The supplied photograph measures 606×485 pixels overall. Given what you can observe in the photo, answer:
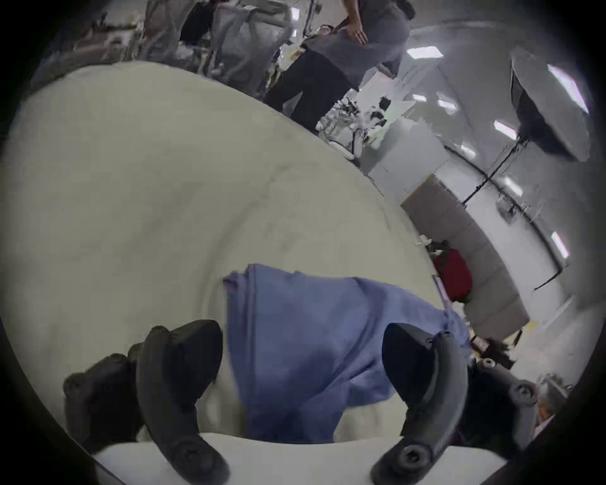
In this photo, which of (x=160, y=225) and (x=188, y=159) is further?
(x=188, y=159)

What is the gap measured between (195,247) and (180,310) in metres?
0.04

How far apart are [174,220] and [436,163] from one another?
392.5 centimetres

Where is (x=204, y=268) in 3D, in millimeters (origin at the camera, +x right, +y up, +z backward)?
(-62, -16, -102)

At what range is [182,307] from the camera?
7.9cm

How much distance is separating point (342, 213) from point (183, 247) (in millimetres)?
264

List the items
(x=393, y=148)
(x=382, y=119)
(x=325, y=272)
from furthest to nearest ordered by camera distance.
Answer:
1. (x=393, y=148)
2. (x=382, y=119)
3. (x=325, y=272)

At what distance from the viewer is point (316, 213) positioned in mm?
247

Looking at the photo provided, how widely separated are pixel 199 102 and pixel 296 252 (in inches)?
14.52

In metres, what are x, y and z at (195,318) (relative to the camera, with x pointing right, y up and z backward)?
(-0.059, -0.041, -0.081)

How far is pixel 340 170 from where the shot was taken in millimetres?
538

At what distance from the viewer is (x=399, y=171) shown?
113.17 inches

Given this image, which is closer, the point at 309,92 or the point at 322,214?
the point at 322,214

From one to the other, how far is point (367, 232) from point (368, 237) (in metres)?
0.02

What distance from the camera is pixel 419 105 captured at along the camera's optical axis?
13.832ft

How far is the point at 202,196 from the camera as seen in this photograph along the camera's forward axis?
13.4cm

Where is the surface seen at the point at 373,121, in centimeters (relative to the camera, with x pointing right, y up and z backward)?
(110.1, 192.1, -227.1)

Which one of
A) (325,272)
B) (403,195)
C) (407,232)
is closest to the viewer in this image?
(325,272)

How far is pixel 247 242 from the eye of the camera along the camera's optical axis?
0.14 m

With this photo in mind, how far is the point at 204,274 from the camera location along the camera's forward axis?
99mm

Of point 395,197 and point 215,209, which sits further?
point 395,197

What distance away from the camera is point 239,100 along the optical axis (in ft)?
1.36

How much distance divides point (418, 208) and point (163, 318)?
131.3cm
